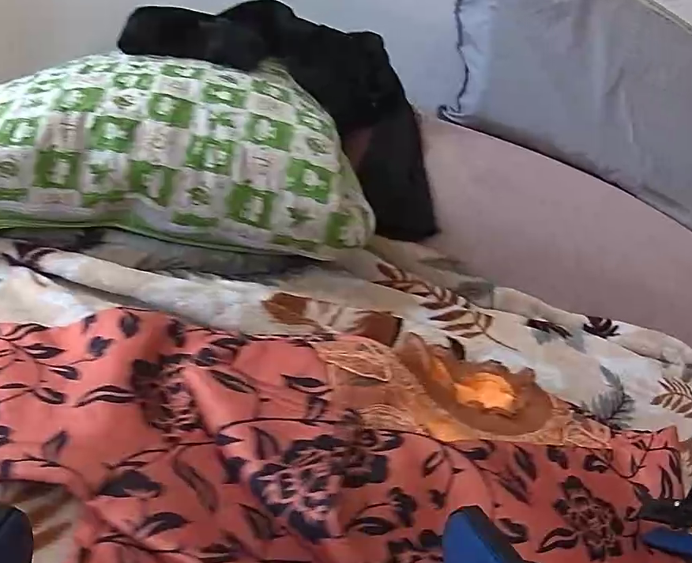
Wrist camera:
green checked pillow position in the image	(142, 159)
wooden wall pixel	Not in this picture.
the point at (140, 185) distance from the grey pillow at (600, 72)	71 cm.
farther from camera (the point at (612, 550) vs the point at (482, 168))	The point at (482, 168).
